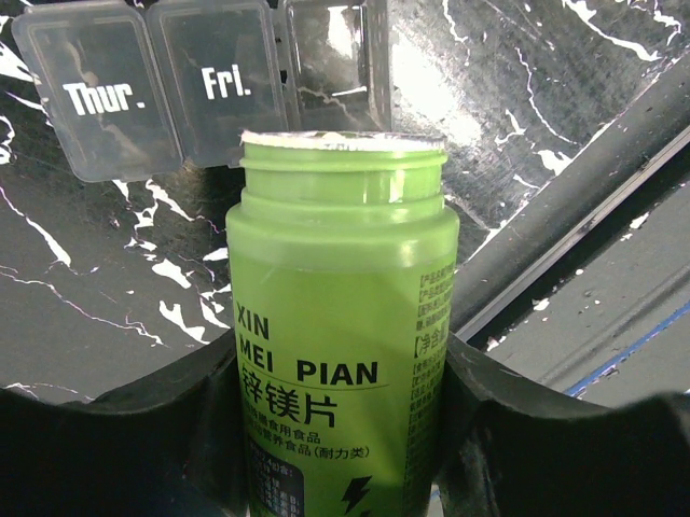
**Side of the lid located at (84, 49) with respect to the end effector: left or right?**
Looks like left.

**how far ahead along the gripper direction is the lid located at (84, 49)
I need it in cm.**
Around 1.5 cm forward.

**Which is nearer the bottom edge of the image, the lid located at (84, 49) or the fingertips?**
The fingertips are closer to the bottom edge than the lid located at (84, 49).

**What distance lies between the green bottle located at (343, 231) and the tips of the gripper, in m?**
approx 0.080 m

